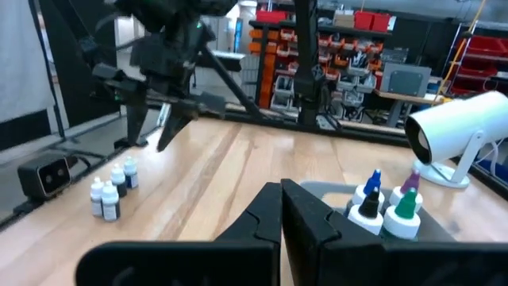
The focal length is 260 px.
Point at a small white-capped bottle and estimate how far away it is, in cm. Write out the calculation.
Pixel: (109, 193)
Edges: (109, 181), (112, 221)
Size in pixels = sqrt((112 - 109)^2 + (221 - 181)^2) = 40 px
Actual size ≈ 4.9 cm
Depth = focal length * actual size / size in pixels = 260 * 4.9 / 40 = 31.9 cm
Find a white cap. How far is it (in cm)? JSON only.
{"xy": [117, 171], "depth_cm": 34.6}
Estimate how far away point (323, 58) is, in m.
2.135
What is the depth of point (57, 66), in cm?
223.4
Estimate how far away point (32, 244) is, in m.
0.271
